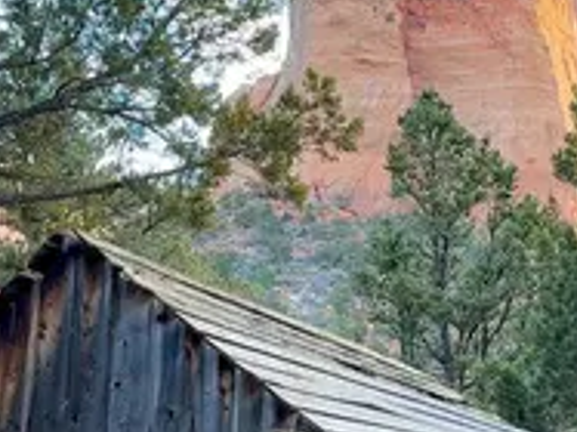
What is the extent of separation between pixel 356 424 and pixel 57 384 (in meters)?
2.67

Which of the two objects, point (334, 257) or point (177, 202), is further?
point (334, 257)

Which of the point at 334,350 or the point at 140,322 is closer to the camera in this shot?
the point at 140,322

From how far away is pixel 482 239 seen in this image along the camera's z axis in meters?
22.6

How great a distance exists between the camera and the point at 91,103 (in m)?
13.3

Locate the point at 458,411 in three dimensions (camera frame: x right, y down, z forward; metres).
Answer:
(1.62, 1.86, 13.50)

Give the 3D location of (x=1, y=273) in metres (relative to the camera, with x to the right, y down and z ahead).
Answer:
(-4.61, 0.92, 23.06)

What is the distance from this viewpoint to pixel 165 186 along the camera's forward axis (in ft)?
45.5

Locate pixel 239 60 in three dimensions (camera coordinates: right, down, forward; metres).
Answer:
(-0.46, -1.45, 13.36)

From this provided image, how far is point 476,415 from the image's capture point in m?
13.9

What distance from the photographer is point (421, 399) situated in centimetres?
1315

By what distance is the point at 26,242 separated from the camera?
2362 cm

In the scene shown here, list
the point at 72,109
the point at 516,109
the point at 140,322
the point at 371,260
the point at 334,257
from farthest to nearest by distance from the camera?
the point at 516,109
the point at 334,257
the point at 371,260
the point at 72,109
the point at 140,322

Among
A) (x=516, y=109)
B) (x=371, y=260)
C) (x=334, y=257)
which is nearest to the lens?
(x=371, y=260)

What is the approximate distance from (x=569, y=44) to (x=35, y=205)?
6567cm

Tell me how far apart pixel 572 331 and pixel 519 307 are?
18.7ft

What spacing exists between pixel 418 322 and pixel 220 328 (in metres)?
10.9

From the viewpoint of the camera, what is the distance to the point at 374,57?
6894cm

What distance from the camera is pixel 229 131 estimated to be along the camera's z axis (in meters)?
13.4

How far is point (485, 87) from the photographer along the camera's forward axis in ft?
227

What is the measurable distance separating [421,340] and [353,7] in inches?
1985

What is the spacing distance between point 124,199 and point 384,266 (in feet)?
23.8

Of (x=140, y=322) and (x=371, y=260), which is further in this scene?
(x=371, y=260)
